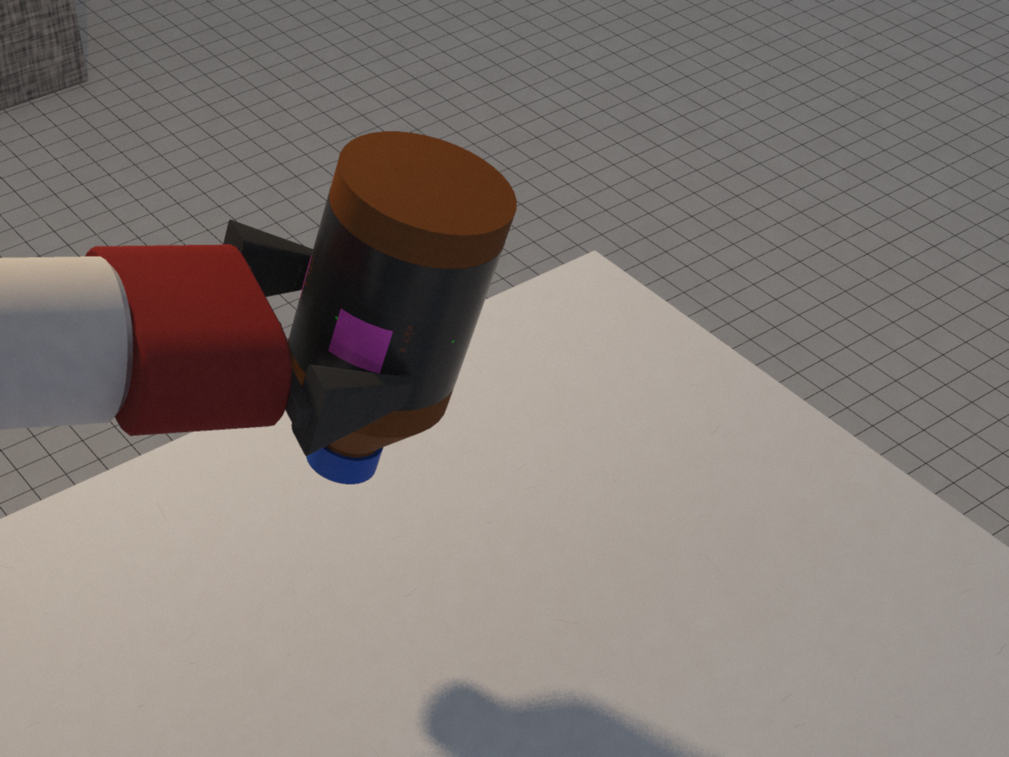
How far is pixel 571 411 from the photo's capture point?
89.7cm

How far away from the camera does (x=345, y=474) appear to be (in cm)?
72.5

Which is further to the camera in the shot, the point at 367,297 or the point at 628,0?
the point at 628,0

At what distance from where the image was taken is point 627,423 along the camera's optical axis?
88.9 cm

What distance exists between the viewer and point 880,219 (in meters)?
2.700

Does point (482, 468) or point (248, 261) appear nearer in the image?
point (248, 261)

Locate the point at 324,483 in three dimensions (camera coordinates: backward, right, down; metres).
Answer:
(-0.857, -0.086, 0.050)

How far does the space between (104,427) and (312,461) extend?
5.465 feet

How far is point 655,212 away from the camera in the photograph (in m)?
2.718

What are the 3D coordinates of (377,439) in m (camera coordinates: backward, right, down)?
(-0.694, -0.049, 0.024)

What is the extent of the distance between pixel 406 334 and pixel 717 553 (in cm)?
22.8

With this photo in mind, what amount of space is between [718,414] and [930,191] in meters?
1.968

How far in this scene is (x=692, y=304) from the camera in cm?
253.4

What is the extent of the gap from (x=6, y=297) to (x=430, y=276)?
148mm

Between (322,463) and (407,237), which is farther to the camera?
(322,463)

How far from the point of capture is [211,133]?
2.906m

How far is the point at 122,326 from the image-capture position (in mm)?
617
